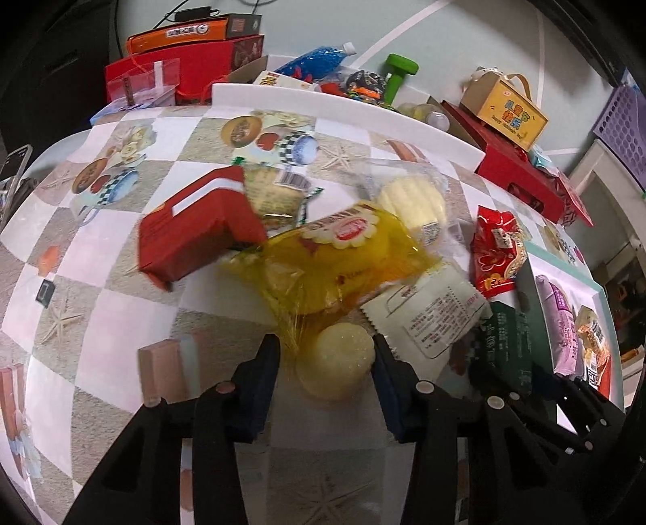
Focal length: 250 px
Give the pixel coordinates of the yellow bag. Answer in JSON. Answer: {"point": [335, 259]}
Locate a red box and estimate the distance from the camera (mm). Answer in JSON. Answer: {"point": [194, 230], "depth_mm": 112}
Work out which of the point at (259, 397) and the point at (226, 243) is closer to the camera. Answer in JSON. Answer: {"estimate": "point at (259, 397)"}
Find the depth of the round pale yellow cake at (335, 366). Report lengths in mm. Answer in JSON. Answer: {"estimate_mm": 96}
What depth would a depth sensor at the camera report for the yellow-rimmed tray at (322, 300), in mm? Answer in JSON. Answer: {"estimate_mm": null}
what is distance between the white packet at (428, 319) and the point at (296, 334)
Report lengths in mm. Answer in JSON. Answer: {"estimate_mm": 79}
